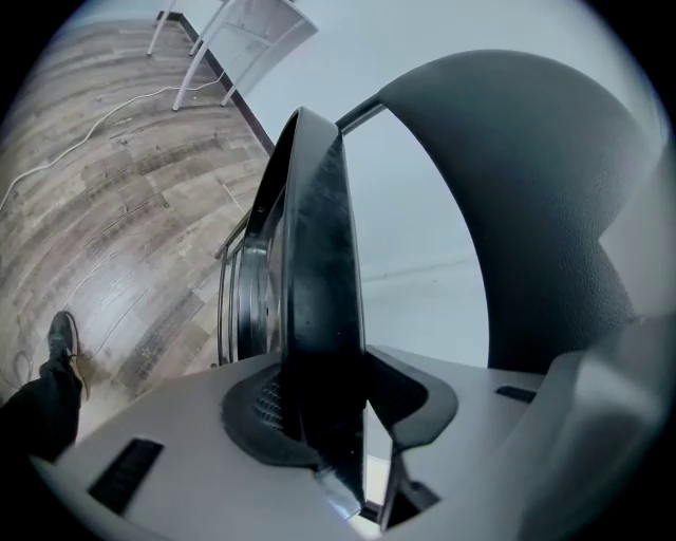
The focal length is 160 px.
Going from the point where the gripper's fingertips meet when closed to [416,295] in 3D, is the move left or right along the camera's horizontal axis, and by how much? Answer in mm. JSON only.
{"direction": "right", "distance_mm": 364}

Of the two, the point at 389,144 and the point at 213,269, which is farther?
the point at 389,144

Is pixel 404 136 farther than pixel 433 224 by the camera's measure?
No

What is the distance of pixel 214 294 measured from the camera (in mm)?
601

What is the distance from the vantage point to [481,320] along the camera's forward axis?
22.56 inches

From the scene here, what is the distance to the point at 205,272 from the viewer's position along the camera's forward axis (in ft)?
1.907

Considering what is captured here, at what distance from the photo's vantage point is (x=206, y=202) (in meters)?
0.609

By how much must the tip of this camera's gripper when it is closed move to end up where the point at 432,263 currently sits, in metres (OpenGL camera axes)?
(0.459, 0.089, -0.620)

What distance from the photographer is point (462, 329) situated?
0.609 m

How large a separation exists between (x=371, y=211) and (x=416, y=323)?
0.765 meters

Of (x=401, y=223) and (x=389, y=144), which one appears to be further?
(x=401, y=223)

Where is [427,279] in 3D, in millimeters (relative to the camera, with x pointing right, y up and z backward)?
(413, -42, -691)

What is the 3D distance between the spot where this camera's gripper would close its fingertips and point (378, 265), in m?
0.863

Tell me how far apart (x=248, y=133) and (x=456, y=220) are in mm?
1559

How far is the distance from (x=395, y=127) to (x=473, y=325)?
1.095 meters

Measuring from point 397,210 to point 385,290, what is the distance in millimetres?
557

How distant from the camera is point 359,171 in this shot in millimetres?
900

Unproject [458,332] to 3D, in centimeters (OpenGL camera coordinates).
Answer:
(55.4, -28.6, -60.8)

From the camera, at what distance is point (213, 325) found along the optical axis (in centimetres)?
56.8

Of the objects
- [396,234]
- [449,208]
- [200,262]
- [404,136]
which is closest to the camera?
[200,262]

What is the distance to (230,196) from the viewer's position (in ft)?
2.366

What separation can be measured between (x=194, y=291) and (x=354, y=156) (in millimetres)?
1097

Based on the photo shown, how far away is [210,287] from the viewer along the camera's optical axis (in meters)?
0.590

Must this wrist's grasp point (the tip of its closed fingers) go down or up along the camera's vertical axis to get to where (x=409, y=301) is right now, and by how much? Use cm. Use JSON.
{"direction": "down", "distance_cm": 9.9}

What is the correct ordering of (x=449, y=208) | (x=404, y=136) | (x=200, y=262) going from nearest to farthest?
1. (x=200, y=262)
2. (x=404, y=136)
3. (x=449, y=208)

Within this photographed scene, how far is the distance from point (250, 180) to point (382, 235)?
0.967 meters

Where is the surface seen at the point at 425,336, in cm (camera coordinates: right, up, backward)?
(41.4, -31.9, -68.2)
